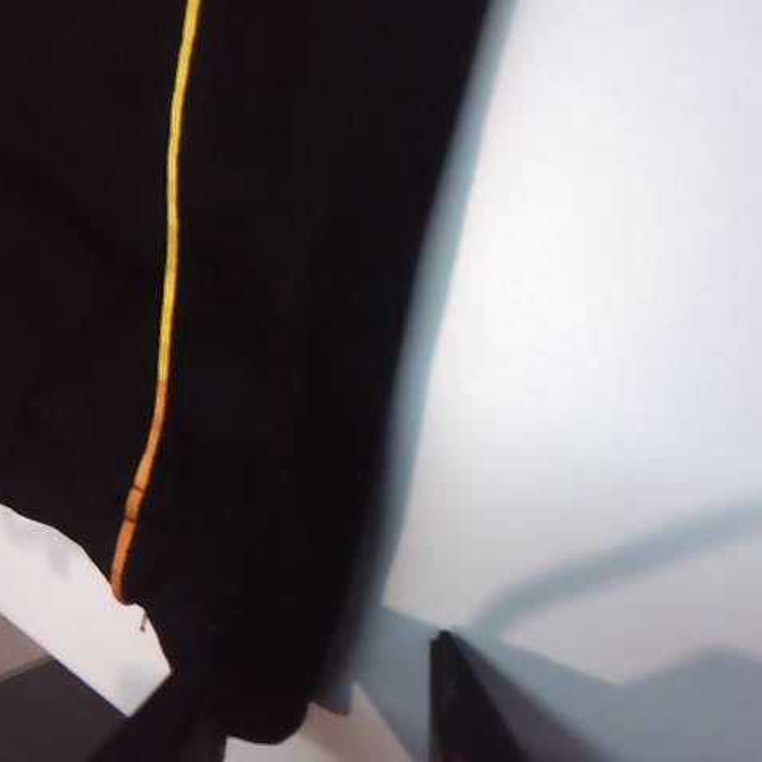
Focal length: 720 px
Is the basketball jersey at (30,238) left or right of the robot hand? Left.
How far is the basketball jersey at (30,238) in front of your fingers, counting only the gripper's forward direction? Around 6.2 centimeters.
